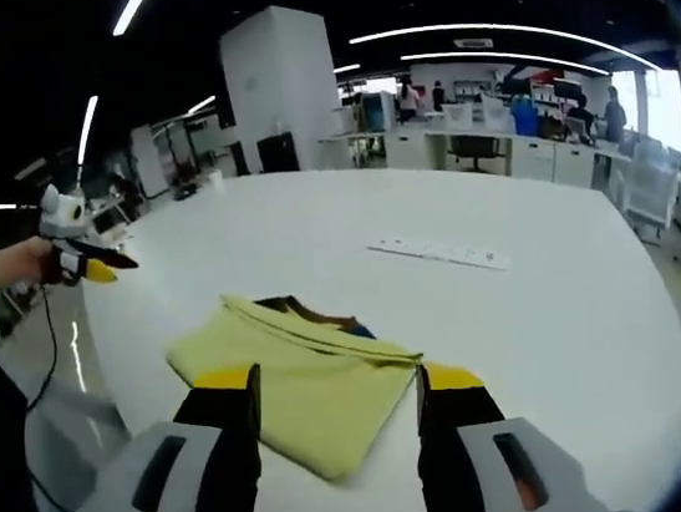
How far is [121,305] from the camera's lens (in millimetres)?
537

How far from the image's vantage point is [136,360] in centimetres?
36.4

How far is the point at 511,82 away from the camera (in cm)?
391.5

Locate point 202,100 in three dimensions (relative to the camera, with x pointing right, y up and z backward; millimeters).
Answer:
(-3075, 3455, -4541)

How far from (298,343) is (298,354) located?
0.021 m

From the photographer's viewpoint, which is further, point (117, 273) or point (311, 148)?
point (311, 148)

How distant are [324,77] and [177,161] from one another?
14.245 feet

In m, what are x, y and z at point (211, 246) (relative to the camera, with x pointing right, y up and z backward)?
(-0.396, 0.029, -0.740)

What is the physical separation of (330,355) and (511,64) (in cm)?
753.5

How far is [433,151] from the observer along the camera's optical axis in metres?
2.299

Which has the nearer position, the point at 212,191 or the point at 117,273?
the point at 117,273

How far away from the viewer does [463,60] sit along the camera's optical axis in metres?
4.815

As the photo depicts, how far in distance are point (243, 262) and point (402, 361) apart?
45.6cm

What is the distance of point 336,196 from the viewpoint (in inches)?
34.95

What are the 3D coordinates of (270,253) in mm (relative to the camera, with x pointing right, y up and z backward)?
(-170, 6, -628)

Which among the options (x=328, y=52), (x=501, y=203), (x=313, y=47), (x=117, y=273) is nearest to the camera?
(x=501, y=203)

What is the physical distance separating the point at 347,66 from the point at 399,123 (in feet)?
14.278

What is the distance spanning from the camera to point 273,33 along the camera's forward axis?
2089 mm

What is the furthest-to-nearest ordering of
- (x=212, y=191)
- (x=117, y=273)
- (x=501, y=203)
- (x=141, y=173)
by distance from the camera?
1. (x=141, y=173)
2. (x=212, y=191)
3. (x=117, y=273)
4. (x=501, y=203)

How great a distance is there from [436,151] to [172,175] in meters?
5.726

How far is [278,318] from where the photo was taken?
1.347ft

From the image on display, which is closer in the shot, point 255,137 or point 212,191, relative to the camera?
point 212,191

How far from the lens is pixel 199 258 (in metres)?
0.684
